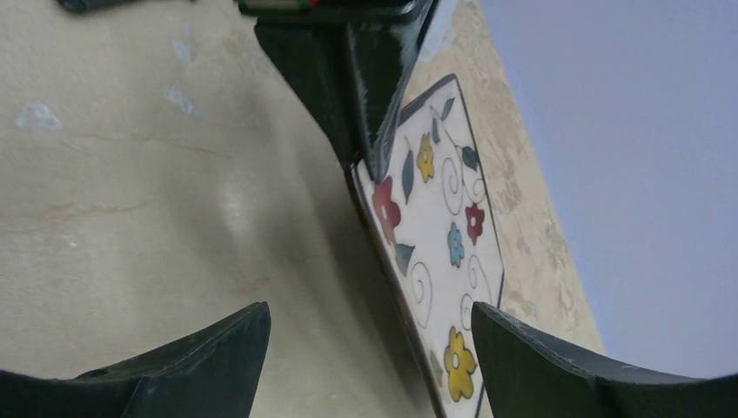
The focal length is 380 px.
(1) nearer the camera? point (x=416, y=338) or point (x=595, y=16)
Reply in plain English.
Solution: The closer one is point (x=416, y=338).
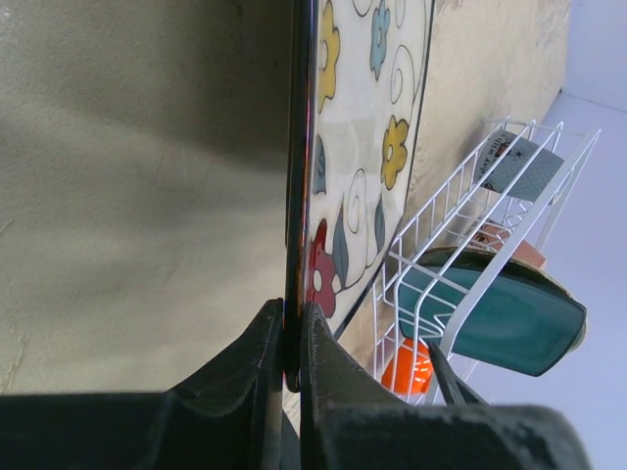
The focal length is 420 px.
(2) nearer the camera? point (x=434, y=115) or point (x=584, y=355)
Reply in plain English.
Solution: The closer one is point (x=434, y=115).
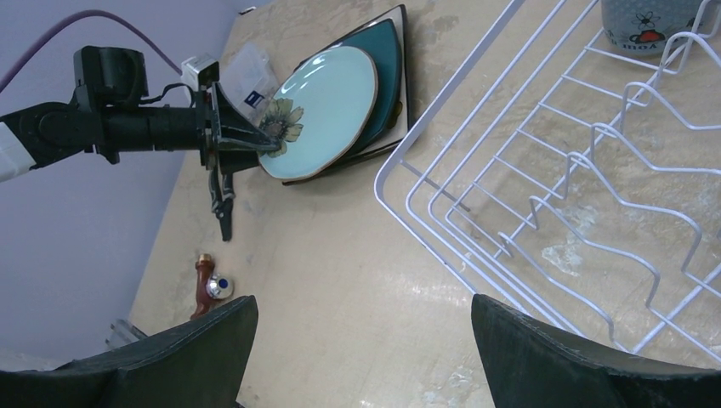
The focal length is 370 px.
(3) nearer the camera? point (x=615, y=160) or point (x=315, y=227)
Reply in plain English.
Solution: The closer one is point (x=615, y=160).
